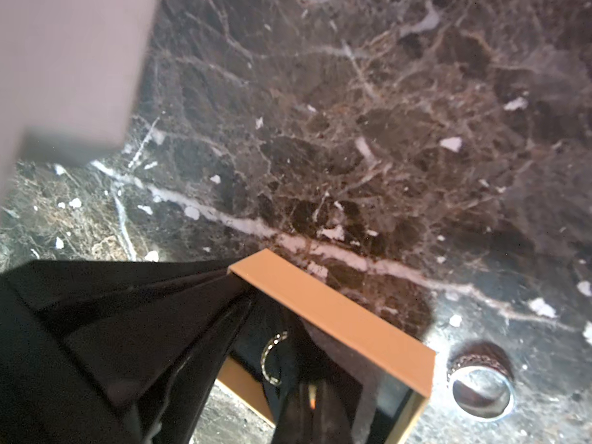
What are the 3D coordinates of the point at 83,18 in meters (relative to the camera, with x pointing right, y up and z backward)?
(-0.025, 0.022, -0.039)

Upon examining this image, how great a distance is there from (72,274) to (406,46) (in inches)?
4.64

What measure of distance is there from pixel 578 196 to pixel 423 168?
0.05 meters

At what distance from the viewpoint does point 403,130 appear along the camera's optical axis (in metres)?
0.11

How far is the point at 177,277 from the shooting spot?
110 millimetres

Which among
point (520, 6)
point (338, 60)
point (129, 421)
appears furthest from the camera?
point (338, 60)

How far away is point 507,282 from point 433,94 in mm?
64

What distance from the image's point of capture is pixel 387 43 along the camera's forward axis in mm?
107

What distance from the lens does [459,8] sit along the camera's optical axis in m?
0.10

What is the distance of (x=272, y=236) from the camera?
0.464ft

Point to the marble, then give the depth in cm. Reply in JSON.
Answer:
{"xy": [502, 118], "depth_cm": 10.0}

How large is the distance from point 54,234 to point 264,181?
0.14 meters

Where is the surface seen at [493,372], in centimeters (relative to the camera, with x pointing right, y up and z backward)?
(6.9, -4.9, -11.4)

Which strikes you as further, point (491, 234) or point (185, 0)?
point (185, 0)

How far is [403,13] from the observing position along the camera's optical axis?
0.10 m

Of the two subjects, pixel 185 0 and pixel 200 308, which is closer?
pixel 200 308

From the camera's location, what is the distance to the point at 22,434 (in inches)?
2.32

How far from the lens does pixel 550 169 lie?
0.323 ft
